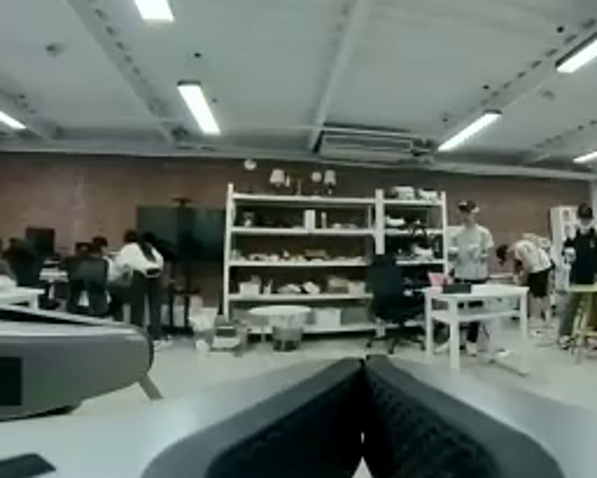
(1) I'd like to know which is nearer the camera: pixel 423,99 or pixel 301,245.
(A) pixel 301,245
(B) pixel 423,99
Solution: (B)
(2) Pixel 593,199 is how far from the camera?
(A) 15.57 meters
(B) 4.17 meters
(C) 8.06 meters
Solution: (B)
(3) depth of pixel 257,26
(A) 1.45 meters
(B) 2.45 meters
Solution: (B)
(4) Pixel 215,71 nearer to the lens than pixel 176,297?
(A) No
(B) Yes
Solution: (B)
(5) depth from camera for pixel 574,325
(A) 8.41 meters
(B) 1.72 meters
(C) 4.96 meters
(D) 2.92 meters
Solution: (D)
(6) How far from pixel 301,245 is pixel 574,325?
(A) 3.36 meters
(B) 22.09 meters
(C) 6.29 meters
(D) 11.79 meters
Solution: (A)
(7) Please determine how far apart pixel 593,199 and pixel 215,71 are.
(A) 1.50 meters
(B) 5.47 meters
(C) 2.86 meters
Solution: (B)
